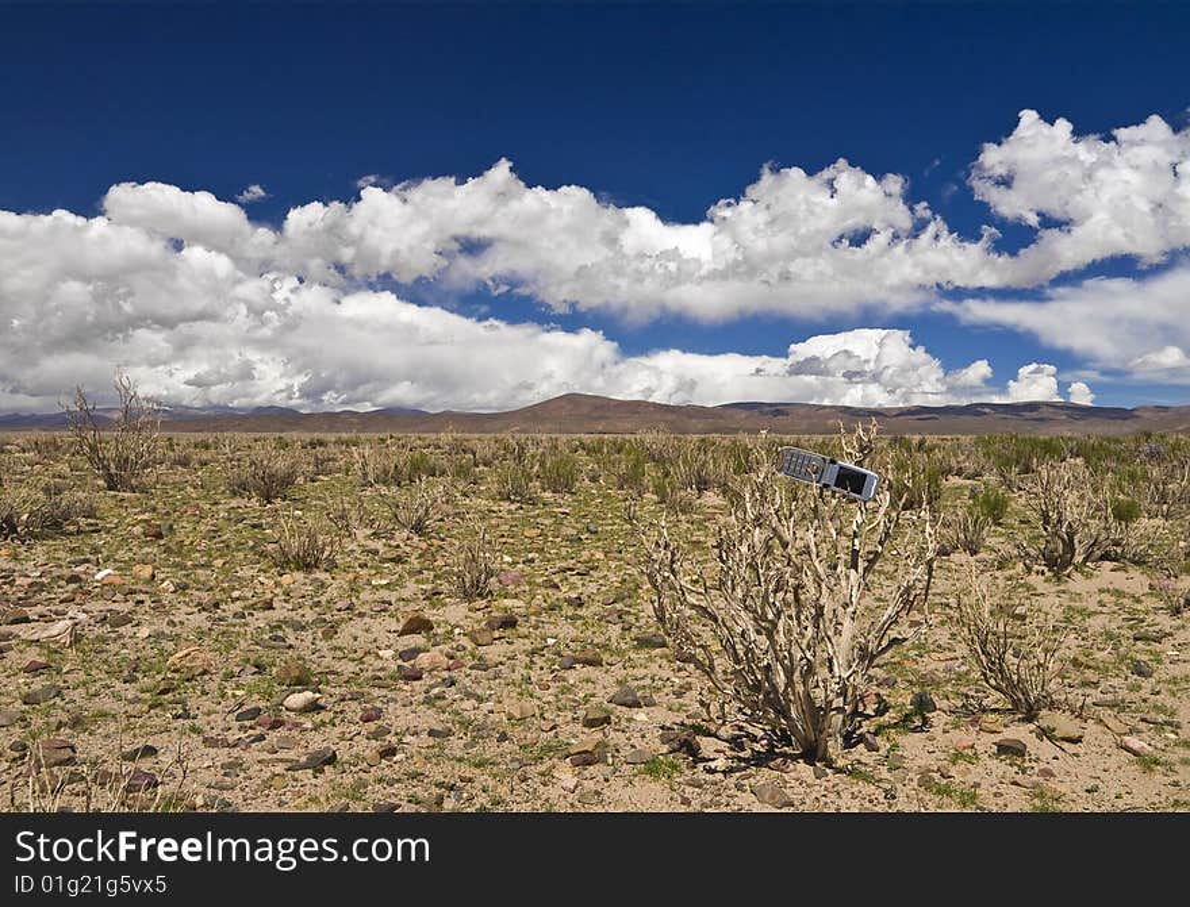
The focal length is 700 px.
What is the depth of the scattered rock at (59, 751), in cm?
486.3
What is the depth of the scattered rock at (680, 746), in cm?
515.2
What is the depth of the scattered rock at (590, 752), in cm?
503.7
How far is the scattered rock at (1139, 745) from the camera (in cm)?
484.0
